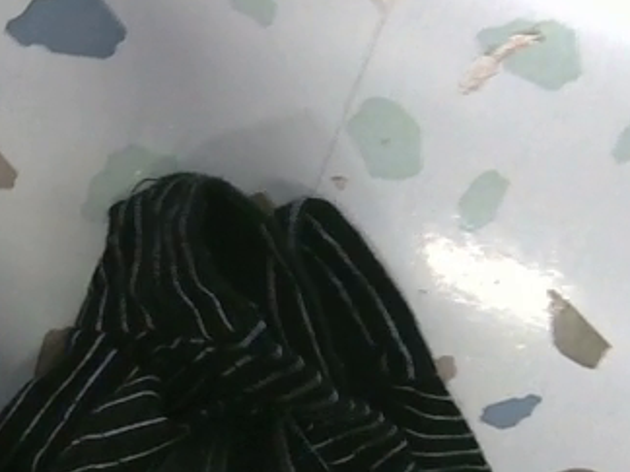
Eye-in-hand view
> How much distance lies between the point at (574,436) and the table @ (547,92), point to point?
0.069 meters
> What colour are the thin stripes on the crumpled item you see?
White or light grey
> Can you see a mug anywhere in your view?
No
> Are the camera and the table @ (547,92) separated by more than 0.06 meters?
Yes
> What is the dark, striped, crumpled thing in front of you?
It is a piece of cloth, possibly a garment.
